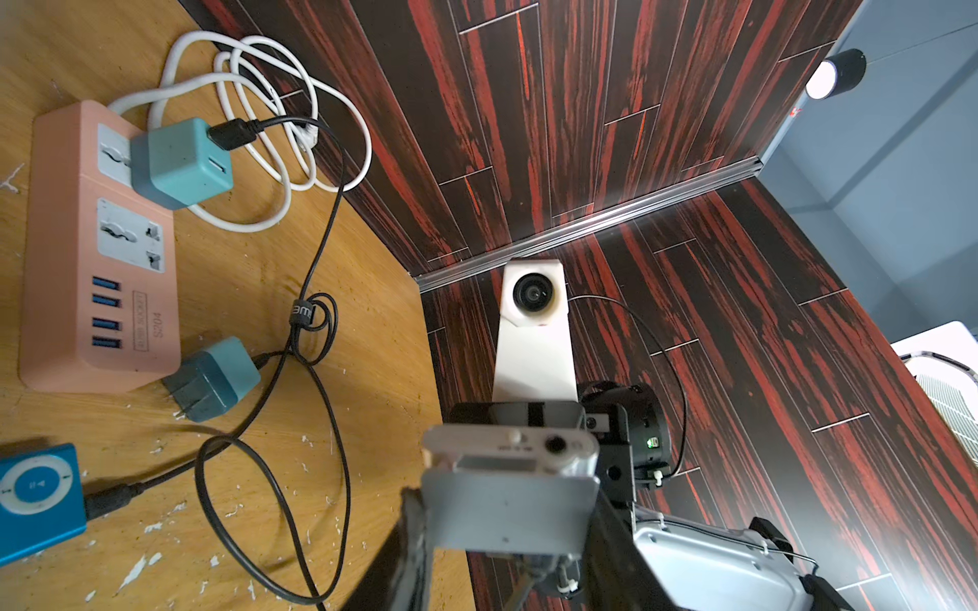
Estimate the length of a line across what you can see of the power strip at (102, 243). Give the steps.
Actual span ≈ 16.1 cm
Opposite edges: (99, 392), (105, 107)
Span in pixels = √((105 − 99)² + (392 − 107)²) = 285 px
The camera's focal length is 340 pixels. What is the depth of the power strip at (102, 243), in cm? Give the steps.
Distance from the camera = focal length × actual span ÷ span in pixels = 340 × 16.1 ÷ 285 = 19.2 cm
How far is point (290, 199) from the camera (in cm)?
39.2
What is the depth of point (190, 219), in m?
0.278
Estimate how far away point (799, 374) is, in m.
0.714
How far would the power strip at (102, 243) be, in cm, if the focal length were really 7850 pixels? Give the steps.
Distance from the camera = focal length × actual span ÷ span in pixels = 7850 × 16.1 ÷ 285 = 443.5 cm
